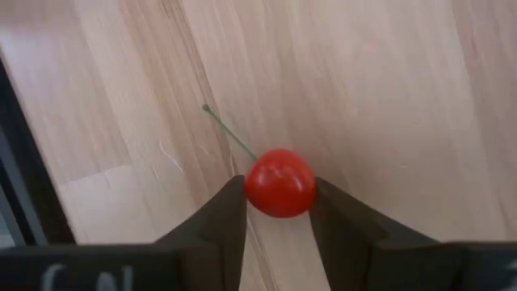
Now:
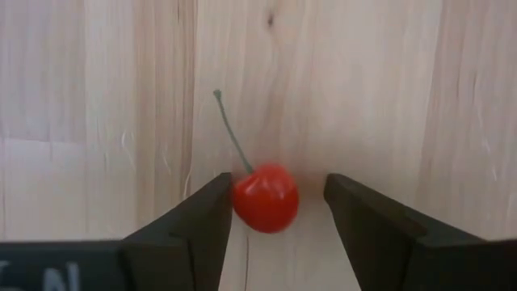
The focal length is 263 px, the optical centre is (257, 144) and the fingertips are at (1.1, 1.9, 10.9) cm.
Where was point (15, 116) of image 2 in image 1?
[69, 161]
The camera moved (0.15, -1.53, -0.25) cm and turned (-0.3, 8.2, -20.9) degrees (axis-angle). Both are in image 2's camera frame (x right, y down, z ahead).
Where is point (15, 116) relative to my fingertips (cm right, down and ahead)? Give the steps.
In image 1: (69, 161)
Lens distortion: small
With the camera's turn undone = (69, 161) rotated by (0.3, -8.2, 20.9) degrees = (14, 78)
Parallax in y = 78 - 116 = -38 px
Pixels from centre = 78 - 144 = -66 px
Depth = (focal length * move down - pixels from centre * move ahead) / parallax = (263 * (-1.53) - (-66) * (-0.25)) / (-38) = (-402.39 - 16.5) / (-38) = -418.89 / (-38) = 11.0 cm
Right of the camera = (x - centre x) * depth / focal length = (15 - 257) * 11.0 / 263 = -10.1 cm
Down from the camera = (y - centre y) * depth / focal length = (116 - 144) * 11.0 / 263 = -1.2 cm
Offset = (right, down, depth) - fingertips = (-10.1, -1.2, 11.0) - (1.1, 1.9, 10.9) = (-11.2, -3.1, 0.1) cm
Would the fingertips close on that exact spot? no
